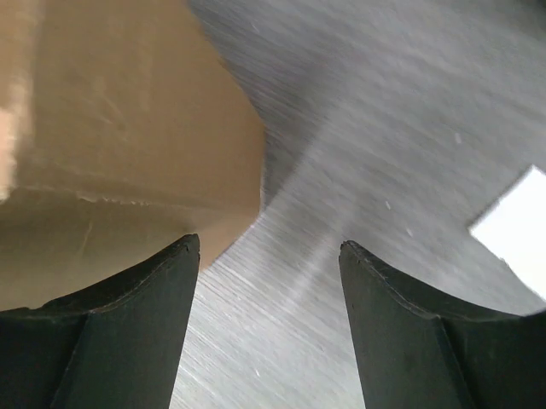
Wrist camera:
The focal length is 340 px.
Advance the TCP 5 centimetres along its approach direction: would it remain short of the white paper scrap? (Y/N)
Answer: N
If you want to line up with the white paper scrap, is it a left or a right move?
Answer: Right
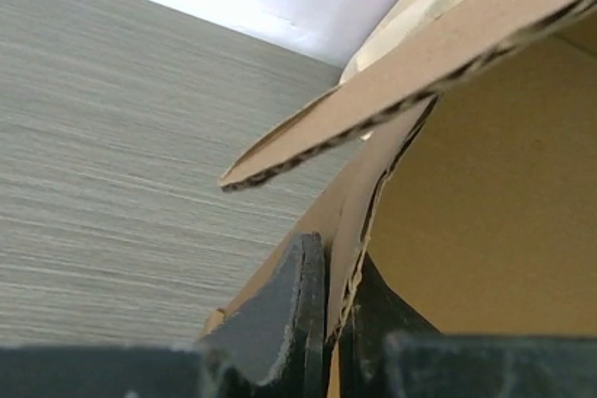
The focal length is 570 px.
Advance the TCP 5 centimetres along its approach direction: would it remain short of the paper box seen at (584, 153)? (Y/N)
Answer: N
If you want to line up with the paper box seen at (584, 153), is it a left or a right move?
Answer: Right
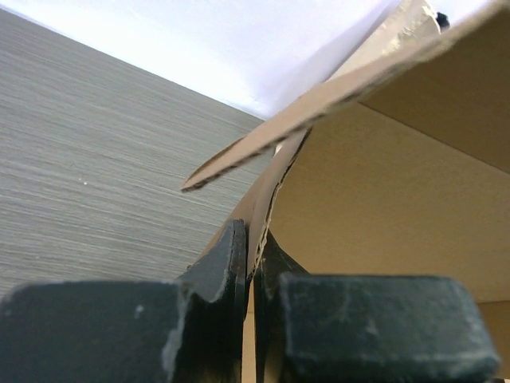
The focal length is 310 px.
Advance the TCP 6.7 centimetres along its approach direction: would it remain short of the paper box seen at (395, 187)? (Y/N)
Answer: N
If you want to line up with the paper box, is it a left or a right move?
Answer: Right
